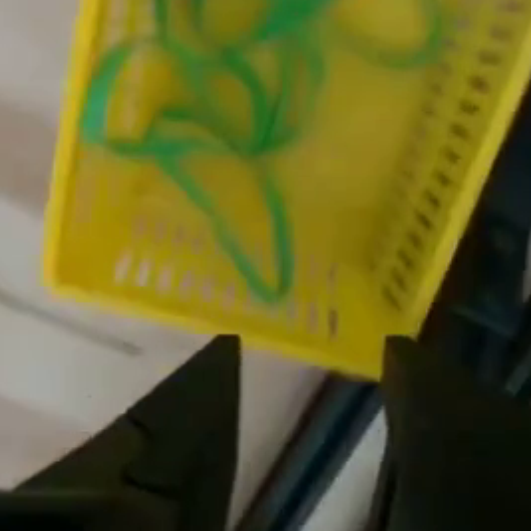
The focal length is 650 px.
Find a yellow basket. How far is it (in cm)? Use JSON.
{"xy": [488, 8], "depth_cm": 18.6}
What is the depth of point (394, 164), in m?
0.23
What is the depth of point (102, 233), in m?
0.21
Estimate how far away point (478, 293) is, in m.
0.19
